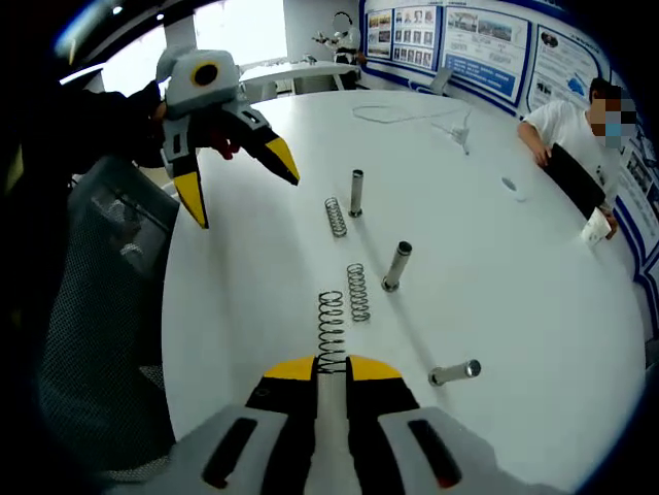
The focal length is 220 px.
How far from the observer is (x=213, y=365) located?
0.155 metres

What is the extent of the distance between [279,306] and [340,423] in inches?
4.52

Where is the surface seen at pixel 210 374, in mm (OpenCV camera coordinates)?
(-109, 107, 149)

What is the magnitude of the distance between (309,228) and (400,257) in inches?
4.74

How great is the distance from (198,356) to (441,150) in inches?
20.17

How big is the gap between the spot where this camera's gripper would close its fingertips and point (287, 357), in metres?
0.060

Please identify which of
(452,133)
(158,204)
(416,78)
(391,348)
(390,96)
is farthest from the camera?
(416,78)

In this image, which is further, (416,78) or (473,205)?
(416,78)

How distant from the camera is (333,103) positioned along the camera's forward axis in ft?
1.804

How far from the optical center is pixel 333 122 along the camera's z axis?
17.50 inches

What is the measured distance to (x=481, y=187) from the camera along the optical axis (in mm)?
300

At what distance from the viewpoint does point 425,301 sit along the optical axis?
0.189 m

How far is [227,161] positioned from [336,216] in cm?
26.8

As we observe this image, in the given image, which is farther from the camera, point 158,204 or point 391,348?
point 158,204

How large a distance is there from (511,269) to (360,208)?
0.209m

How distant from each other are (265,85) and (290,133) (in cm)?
191.1

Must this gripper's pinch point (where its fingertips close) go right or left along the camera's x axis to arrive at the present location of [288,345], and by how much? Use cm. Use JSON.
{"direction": "left", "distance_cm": 4.1}

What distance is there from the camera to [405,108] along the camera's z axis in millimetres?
542

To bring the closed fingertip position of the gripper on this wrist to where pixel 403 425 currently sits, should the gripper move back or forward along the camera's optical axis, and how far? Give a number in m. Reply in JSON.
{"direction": "back", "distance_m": 0.078}

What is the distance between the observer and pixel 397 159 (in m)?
0.336

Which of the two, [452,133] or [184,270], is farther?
[452,133]

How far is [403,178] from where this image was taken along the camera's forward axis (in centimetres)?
30.2

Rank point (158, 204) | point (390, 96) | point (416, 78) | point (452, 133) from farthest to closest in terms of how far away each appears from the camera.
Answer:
point (416, 78) → point (390, 96) → point (452, 133) → point (158, 204)

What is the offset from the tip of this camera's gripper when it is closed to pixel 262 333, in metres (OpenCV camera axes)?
(-0.066, 0.007, 0.049)

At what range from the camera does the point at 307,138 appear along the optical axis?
1.273 ft

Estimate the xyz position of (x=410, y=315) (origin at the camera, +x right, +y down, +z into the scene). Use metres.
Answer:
(0.069, 0.054, 0.182)

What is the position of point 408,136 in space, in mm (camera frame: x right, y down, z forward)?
(161, -255, 399)
